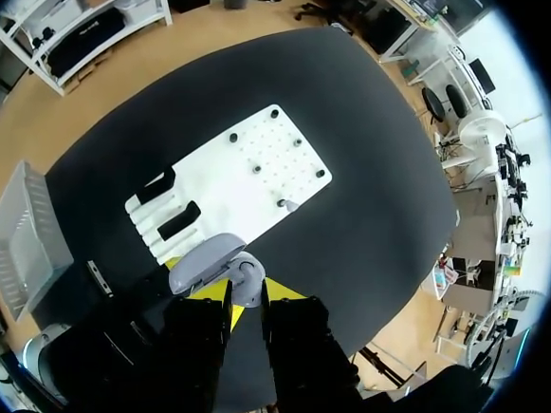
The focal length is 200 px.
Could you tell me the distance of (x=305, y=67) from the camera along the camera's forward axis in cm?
33.8

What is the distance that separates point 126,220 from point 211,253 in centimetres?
25.0

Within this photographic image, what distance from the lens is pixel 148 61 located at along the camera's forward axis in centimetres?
94.9

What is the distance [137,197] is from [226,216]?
5.11 inches

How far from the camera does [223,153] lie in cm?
28.3

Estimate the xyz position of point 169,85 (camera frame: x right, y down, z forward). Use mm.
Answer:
(-184, -220, 276)

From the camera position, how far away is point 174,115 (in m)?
0.28

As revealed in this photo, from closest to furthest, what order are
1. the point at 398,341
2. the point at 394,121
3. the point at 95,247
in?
1. the point at 95,247
2. the point at 394,121
3. the point at 398,341

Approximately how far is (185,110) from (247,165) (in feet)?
0.47

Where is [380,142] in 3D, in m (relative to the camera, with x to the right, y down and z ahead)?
(0.220, -0.130, 0.361)

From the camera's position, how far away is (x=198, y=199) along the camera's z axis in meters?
0.27

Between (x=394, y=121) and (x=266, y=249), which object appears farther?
(x=394, y=121)

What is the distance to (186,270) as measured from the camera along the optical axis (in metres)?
0.09

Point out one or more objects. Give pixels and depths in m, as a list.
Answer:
- white board [239,177]: 0.286 m
- earbud case [211,260]: 0.091 m

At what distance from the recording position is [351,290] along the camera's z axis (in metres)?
0.32

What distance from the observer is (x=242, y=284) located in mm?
115

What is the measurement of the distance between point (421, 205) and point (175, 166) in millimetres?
505

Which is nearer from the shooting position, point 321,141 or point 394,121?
point 321,141
